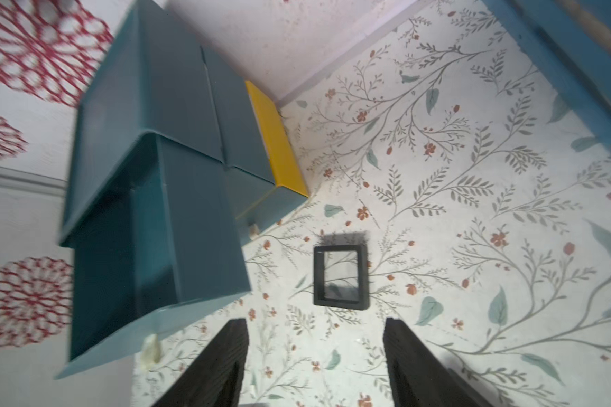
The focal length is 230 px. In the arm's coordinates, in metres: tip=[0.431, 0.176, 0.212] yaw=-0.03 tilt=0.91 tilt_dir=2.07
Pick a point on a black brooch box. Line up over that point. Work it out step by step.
Black brooch box: at (341, 275)
Going straight down, the gripper lands at: (414, 298)
Gap right in the picture ≈ -0.089 m
Gap up in the picture ≈ 0.022 m
Picture right, in the arm's axes = (cos(yaw), sin(yaw)) = (cos(-0.03), sin(-0.03)) = (1.000, -0.030)
Picture up, in the arm's axes = (-sin(yaw), cos(yaw)) = (0.030, 1.000)
Move = gap right × picture right + gap up × picture up = -0.089 × (1.000, -0.030) + 0.022 × (0.030, 1.000) = (-0.088, 0.025) m
New position = tip + move = (0.431, 0.176) + (-0.088, 0.025) = (0.343, 0.201) m
Distance to move = √((-0.088)² + 0.025²) = 0.091 m
Lined up before the move (within 0.02 m)? 0.091 ≥ 0.02, so no
